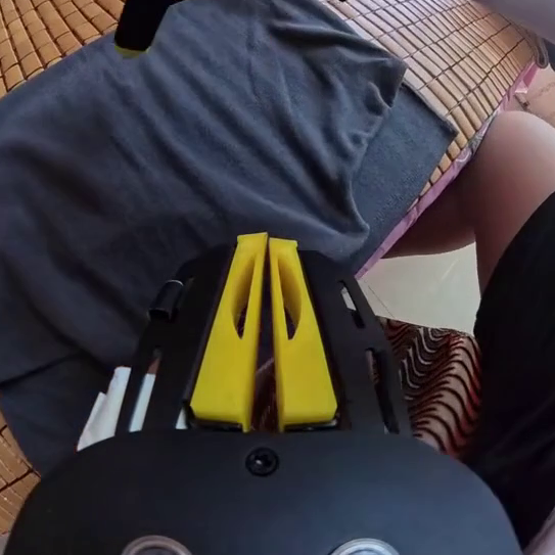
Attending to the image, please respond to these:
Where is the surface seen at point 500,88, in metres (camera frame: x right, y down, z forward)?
(0.327, -0.257, 0.278)

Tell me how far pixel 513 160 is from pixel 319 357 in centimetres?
34.8

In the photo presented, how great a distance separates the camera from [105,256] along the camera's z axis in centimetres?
18.1

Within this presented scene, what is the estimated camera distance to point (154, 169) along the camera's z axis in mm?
191

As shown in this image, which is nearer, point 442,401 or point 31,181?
point 31,181

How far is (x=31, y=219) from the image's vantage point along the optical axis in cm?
17.1

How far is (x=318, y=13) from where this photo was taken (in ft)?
0.75

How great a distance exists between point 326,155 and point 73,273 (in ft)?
0.69

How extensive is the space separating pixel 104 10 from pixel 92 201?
262 millimetres

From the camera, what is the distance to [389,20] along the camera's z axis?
25.4 centimetres

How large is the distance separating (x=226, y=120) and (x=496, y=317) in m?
0.31

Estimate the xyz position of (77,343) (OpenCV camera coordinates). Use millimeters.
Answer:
(-139, 51, 172)

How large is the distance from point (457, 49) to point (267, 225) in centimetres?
38.5

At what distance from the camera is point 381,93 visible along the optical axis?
9.02 inches

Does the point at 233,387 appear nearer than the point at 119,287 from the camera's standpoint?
Yes

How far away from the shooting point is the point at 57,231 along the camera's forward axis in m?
0.17

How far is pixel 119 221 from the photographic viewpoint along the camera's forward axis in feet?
0.60

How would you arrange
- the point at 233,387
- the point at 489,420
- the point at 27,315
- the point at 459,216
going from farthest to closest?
the point at 459,216 > the point at 489,420 > the point at 27,315 > the point at 233,387

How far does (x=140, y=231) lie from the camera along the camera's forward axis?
7.33 inches

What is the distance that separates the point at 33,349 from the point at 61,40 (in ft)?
1.05

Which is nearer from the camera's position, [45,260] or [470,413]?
[45,260]

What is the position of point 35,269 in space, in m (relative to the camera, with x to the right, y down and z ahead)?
(-0.180, 0.001, 0.169)

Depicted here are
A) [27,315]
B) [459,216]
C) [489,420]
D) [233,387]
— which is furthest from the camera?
[459,216]
